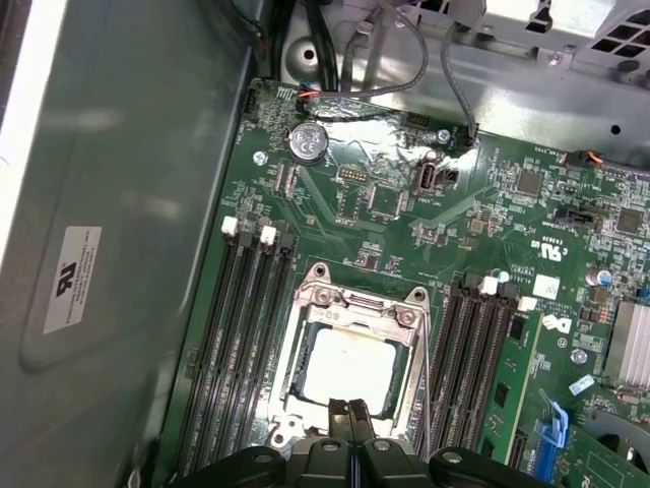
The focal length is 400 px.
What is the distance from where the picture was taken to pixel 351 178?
22.0 centimetres

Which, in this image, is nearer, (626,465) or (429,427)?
(626,465)

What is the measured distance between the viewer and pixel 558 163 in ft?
0.717

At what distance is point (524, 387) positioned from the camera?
184mm

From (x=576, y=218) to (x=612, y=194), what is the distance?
0.098ft

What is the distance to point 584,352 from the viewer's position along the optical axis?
0.215 metres

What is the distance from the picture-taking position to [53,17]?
72 millimetres

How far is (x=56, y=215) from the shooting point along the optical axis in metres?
0.098

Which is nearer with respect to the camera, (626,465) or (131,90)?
(131,90)

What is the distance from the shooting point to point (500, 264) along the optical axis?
21.8 centimetres

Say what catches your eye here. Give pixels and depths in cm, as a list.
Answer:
- cpu cover [355, 305]: 21.3 cm

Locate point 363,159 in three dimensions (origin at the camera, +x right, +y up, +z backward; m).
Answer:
(0.021, 0.049, -0.220)

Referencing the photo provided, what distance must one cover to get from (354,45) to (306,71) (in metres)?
0.033

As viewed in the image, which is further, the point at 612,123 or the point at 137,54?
the point at 612,123

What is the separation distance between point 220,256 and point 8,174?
148 mm

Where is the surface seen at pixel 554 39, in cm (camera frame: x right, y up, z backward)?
(8.2, 7.6, -14.3)

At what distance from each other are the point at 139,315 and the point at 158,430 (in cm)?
9.1

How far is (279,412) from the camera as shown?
215 millimetres
